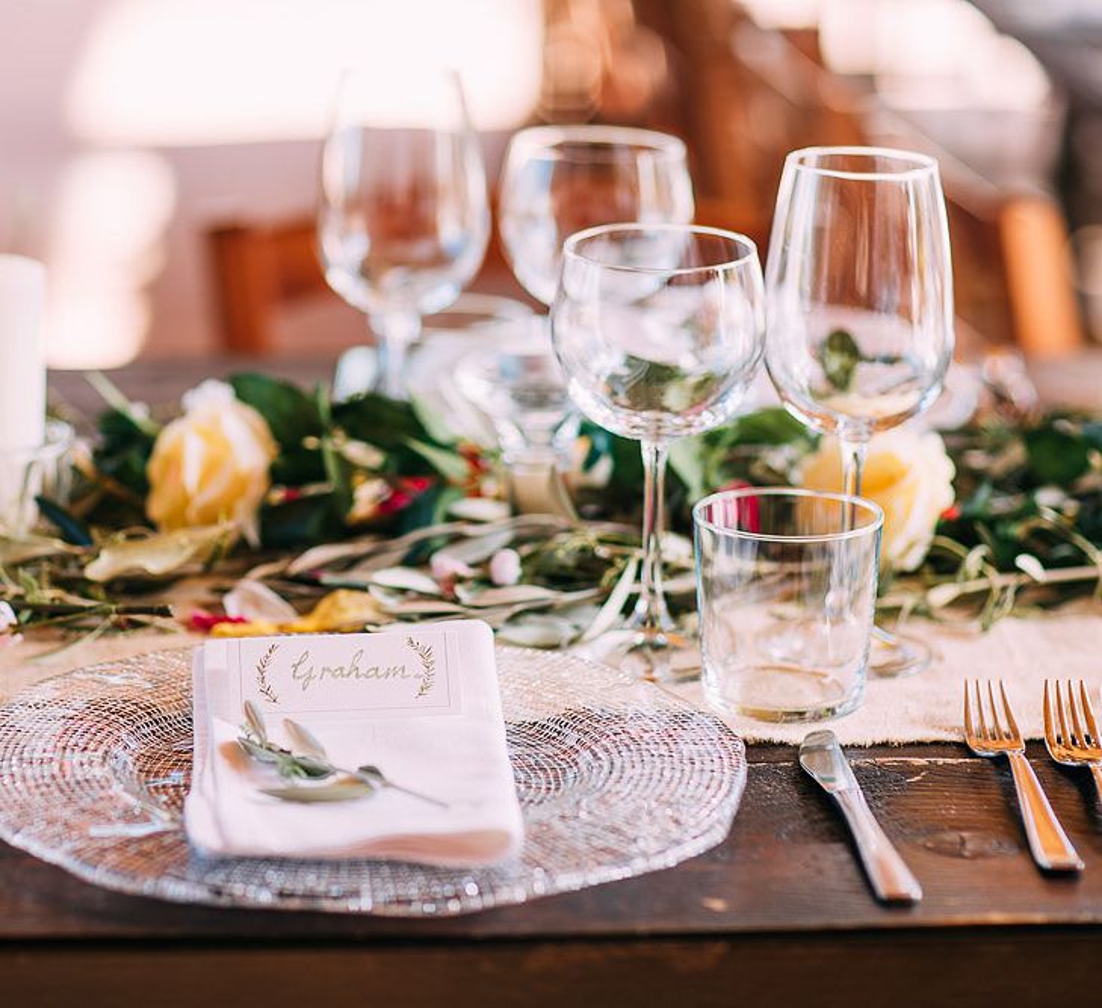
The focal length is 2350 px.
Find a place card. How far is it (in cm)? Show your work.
Position in the image: (340, 674)
Endpoints: (207, 671), (458, 677)
Span in the image = sqrt((458 - 207)^2 + (677 - 671)^2) = 251 px
True span: about 9.7 cm
Distance = focal length * true span / span in the image = 2350 * 9.7 / 251 = 90.8 cm
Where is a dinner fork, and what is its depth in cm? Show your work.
Position in the image: (1024, 779)
Endpoints: (966, 680), (1066, 871)
Span in the image = sqrt((1066 - 966)^2 + (871 - 680)^2) = 216 px
True span: about 8.0 cm
Distance = focal length * true span / span in the image = 2350 * 8.0 / 216 = 87.0 cm
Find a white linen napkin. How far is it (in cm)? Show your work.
Position in the image: (357, 726)
Endpoints: (197, 741), (505, 750)
Span in the image = sqrt((505 - 197)^2 + (750 - 741)^2) = 308 px
True span: about 11.5 cm
Distance = focal length * true span / span in the image = 2350 * 11.5 / 308 = 87.7 cm
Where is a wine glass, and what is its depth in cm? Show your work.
Position in the image: (860, 306)
Endpoints: (851, 147), (879, 673)
Span in the image = sqrt((879 - 851)^2 + (673 - 147)^2) = 527 px
True span: about 22.4 cm
Distance = focal length * true span / span in the image = 2350 * 22.4 / 527 = 99.9 cm
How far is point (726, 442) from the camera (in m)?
1.15
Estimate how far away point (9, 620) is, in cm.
102.3
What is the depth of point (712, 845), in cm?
83.8
